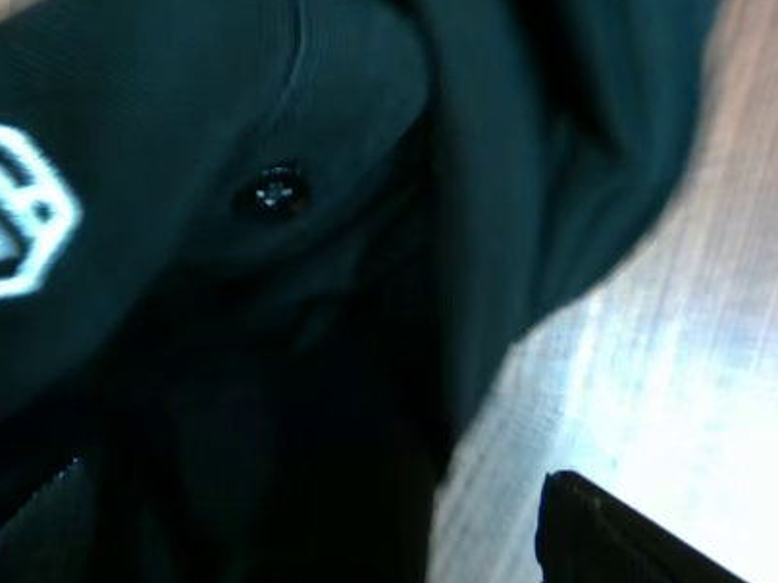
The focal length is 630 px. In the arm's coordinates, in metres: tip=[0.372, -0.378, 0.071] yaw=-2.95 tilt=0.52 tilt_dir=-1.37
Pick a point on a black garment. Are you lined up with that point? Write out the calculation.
Black garment: at (237, 360)
Spot straight below the gripper: (315, 421)
Offset right in the picture ~ -0.020 m
Offset up in the picture ~ 0.016 m
Picture right, in the arm's axes = (cos(yaw), sin(yaw)) = (cos(-2.95), sin(-2.95)) = (-0.982, -0.190)
Picture up, in the arm's axes = (-sin(yaw), cos(yaw)) = (0.190, -0.982)
Move = offset right * picture right + offset up * picture up = -0.020 * (-0.982, -0.190) + 0.016 * (0.190, -0.982) = (0.023, -0.012) m
New position = tip + move = (0.372, -0.378) + (0.023, -0.012) = (0.395, -0.390) m
Distance to move = sqrt(0.023**2 + (-0.012)**2) = 0.026 m
Lined up (within 0.02 m)? 0.026 >= 0.02, so no
